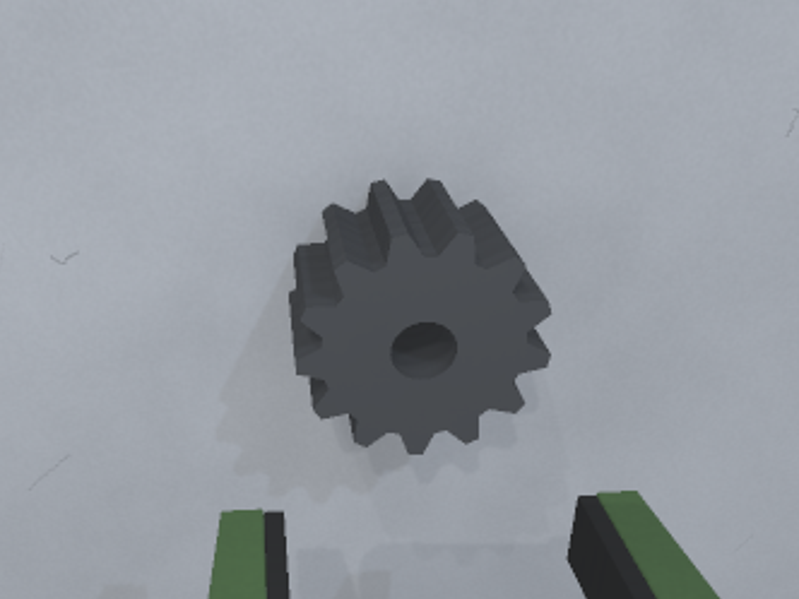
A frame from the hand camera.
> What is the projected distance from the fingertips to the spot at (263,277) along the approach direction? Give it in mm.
38 mm more.
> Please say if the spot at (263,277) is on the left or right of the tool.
Left, no doubt.
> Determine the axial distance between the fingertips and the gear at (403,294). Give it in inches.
0.7 in forward.
